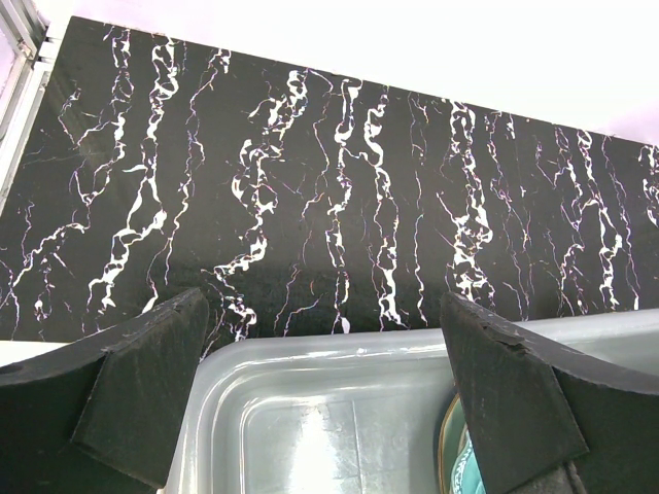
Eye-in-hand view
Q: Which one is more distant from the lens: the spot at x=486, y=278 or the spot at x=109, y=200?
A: The spot at x=486, y=278 is farther.
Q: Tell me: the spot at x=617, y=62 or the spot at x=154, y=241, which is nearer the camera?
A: Should be the spot at x=154, y=241.
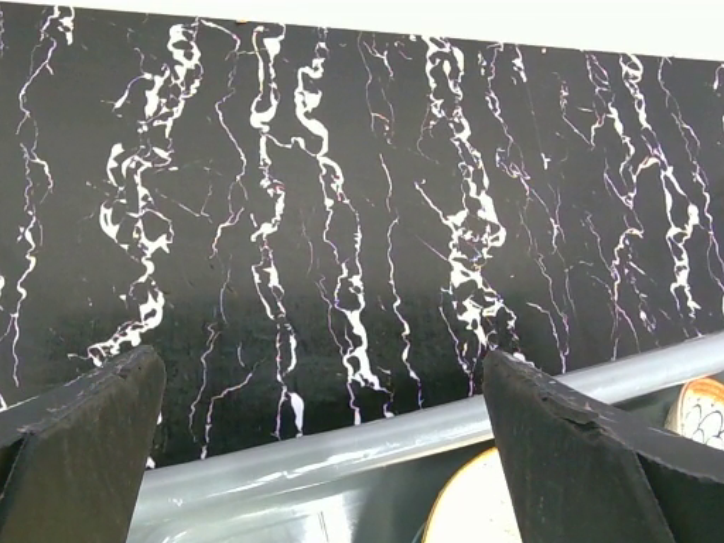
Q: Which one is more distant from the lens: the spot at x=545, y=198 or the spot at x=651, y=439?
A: The spot at x=545, y=198 is farther.
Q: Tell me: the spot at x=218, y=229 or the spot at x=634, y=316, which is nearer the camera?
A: Should be the spot at x=218, y=229.
